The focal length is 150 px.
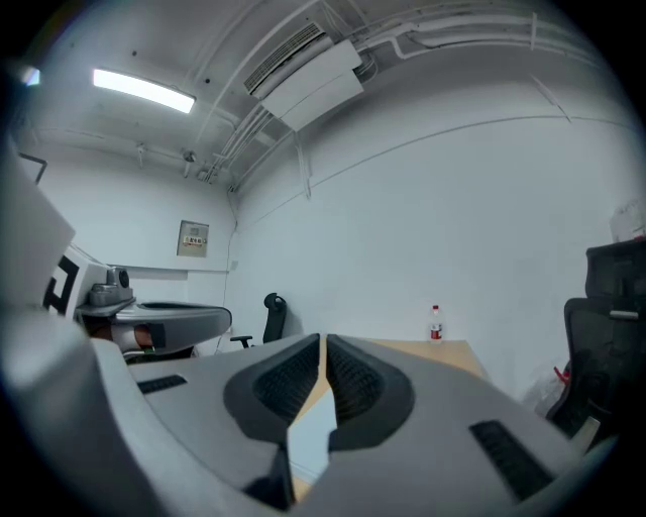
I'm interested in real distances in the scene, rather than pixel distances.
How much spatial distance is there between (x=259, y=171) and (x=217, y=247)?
140.0 centimetres

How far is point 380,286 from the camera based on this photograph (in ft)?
3.190

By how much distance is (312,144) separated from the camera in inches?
59.93

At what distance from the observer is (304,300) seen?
1333 mm

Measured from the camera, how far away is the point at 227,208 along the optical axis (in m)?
2.326

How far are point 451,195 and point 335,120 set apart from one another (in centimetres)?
147.4

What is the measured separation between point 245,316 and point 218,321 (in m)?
2.193

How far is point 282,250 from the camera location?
5.134 ft

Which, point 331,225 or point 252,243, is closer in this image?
point 331,225

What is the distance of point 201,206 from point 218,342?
2243 millimetres

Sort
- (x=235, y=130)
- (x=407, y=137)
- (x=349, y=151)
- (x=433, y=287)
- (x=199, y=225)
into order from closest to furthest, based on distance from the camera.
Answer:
(x=433, y=287) → (x=407, y=137) → (x=349, y=151) → (x=235, y=130) → (x=199, y=225)

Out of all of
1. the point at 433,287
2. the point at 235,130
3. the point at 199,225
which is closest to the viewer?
the point at 433,287

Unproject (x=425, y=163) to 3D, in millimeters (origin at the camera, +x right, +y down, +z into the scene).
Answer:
(681, -653, 835)

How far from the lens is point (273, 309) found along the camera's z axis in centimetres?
136.5

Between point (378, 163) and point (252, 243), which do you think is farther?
point (252, 243)

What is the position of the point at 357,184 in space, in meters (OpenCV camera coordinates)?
(0.253, -0.589, 1.129)

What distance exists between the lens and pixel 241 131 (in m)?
1.440

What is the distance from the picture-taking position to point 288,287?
1465mm

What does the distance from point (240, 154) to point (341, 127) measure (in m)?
1.612

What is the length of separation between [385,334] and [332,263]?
2.125 feet

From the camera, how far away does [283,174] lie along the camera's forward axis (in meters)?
1.739

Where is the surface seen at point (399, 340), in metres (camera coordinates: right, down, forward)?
(0.473, 0.535, 0.859)

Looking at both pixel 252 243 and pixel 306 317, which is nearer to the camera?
pixel 306 317
